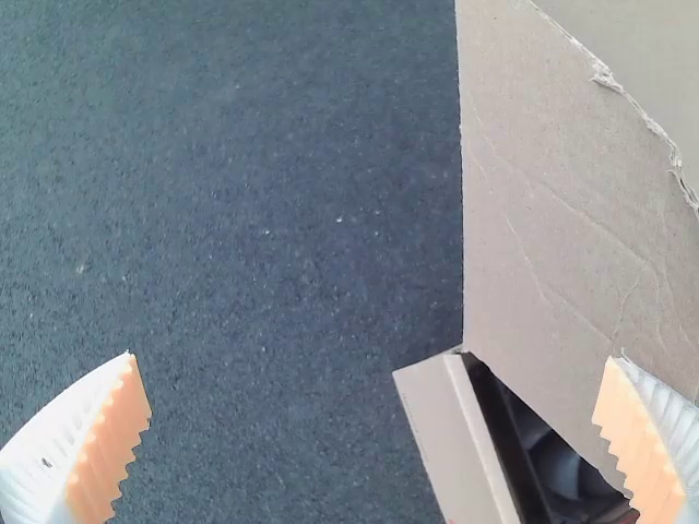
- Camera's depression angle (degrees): 74
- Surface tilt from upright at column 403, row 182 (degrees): 90
